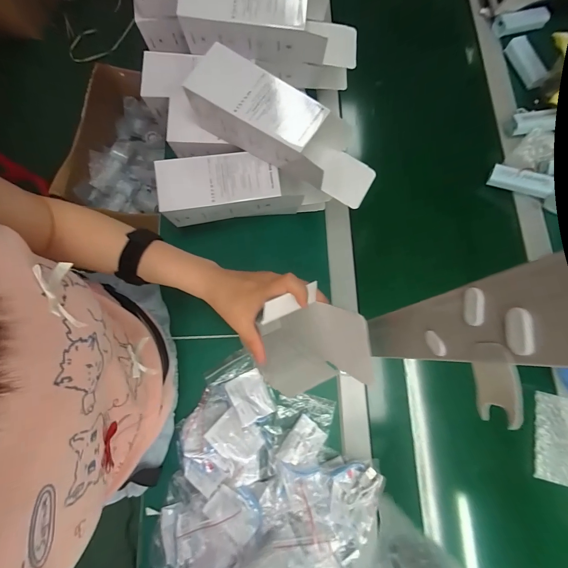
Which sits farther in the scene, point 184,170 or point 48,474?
point 184,170

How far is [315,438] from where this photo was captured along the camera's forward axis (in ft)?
1.451

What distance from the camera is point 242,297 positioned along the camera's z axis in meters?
0.309

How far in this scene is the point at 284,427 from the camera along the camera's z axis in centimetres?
44.2

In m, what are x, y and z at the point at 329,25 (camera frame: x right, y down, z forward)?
(0.069, -0.398, 0.459)

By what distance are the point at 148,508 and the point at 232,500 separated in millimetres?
135

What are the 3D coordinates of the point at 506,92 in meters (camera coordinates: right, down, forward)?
(0.486, -0.419, 0.652)

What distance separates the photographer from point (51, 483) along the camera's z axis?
0.163 meters

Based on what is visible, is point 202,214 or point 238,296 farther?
point 202,214

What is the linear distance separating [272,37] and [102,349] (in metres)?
0.432

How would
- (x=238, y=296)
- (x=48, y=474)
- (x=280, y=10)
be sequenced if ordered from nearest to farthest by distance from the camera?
(x=48, y=474) → (x=238, y=296) → (x=280, y=10)

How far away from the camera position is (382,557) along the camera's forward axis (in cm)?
23.9

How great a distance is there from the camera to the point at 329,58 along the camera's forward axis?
0.445 metres

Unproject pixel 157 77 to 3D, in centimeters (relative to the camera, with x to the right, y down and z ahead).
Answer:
(-17.9, -29.2, 42.2)

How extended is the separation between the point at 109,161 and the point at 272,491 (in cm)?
121.3

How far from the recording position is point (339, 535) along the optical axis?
39.6 centimetres

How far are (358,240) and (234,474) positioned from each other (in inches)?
31.89

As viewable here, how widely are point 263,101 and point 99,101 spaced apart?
50.93 inches

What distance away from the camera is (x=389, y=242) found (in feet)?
3.279

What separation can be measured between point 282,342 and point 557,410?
1.438 ft

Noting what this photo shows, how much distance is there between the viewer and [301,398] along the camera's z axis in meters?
0.466

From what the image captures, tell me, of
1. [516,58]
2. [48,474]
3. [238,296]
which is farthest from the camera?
[516,58]

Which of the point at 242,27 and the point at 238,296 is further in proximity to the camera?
the point at 242,27
